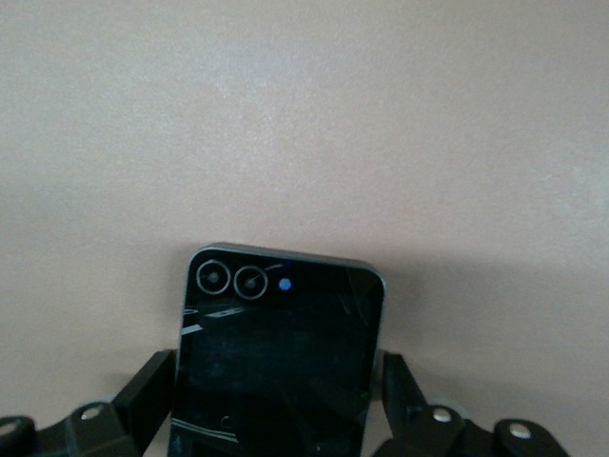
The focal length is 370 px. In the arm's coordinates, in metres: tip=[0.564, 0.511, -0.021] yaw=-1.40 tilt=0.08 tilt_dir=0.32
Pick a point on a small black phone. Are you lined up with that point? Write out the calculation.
Small black phone: at (276, 357)
Spot straight below the gripper: (282, 364)
Gap right in the picture ≈ 0.001 m
Gap up in the picture ≈ 0.015 m
Picture right, in the arm's axes = (cos(yaw), sin(yaw)) = (cos(-1.40), sin(-1.40)) = (0.170, -0.985)
Picture up, in the arm's axes = (-sin(yaw), cos(yaw)) = (0.985, 0.170)
Move = gap right × picture right + gap up × picture up = 0.001 × (0.170, -0.985) + 0.015 × (0.985, 0.170) = (0.015, 0.002) m
Goal = tip + move = (0.564, 0.511) + (0.015, 0.002) = (0.579, 0.513) m
Length of the move = √(0.015² + 0.002²) = 0.015 m
Lined up (within 0.02 m)? 0.015 < 0.02, so yes
